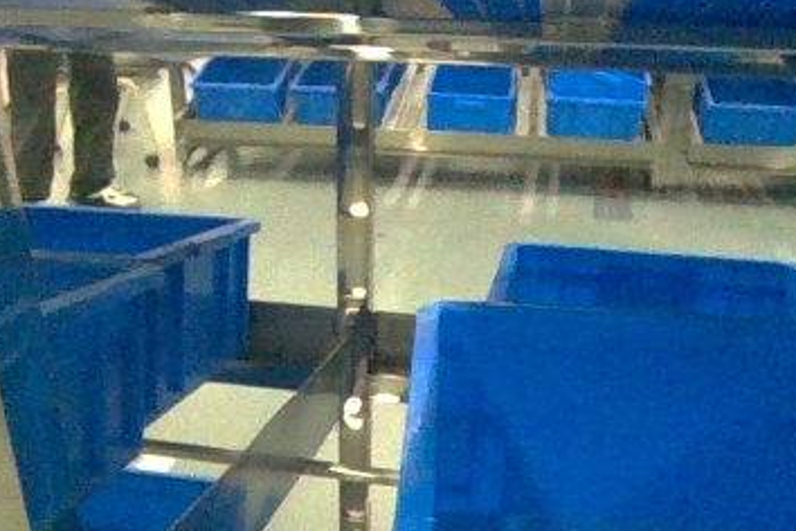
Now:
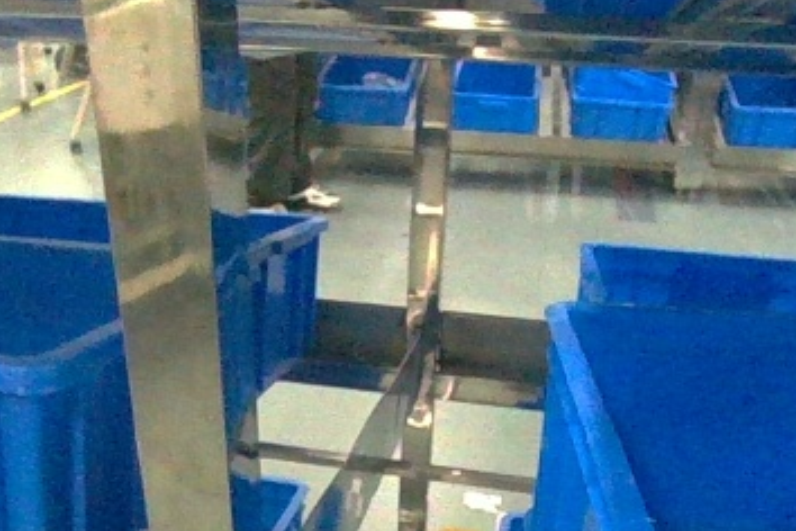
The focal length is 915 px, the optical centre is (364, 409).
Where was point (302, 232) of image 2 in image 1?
[225, 234]
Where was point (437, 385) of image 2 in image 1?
[371, 386]
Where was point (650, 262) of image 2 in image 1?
[577, 260]
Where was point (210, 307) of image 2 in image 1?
out of view
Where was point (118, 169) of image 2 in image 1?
out of view
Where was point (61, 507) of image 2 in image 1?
out of view
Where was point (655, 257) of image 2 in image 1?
[581, 256]
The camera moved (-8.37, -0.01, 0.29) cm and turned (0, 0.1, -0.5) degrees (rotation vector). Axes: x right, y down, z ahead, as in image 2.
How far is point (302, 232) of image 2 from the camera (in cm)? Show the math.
Same point in image 1: (225, 234)
Lens distortion: small
With the camera's turn undone = (225, 234) rotated by (0, -0.1, 0.5) degrees = (225, 233)
Parallax in x = 225 - 302 = -77 px
Pixels from centre = 225 - 364 = -139 px
Depth = (focal length * move right - pixels from centre * move ahead) / parallax = (915 * (-8.37) - (-139) * 0.29) / (-77) = (-7658.55 - (-40.31)) / (-77) = -7618.24 / (-77) = 98.9 cm
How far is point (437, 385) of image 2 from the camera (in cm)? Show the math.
Same point in image 1: (371, 386)
Lens distortion: small
With the camera's turn undone = (371, 386) rotated by (0, -0.1, 0.5) degrees = (370, 386)
Parallax in x = 370 - 437 = -67 px
Pixels from centre = 370 - 364 = 6 px
Depth = (focal length * move right - pixels from centre * move ahead) / parallax = (915 * (-8.37) - 6 * 0.29) / (-67) = (-7658.55 - 1.74) / (-67) = -7660.29 / (-67) = 114.3 cm
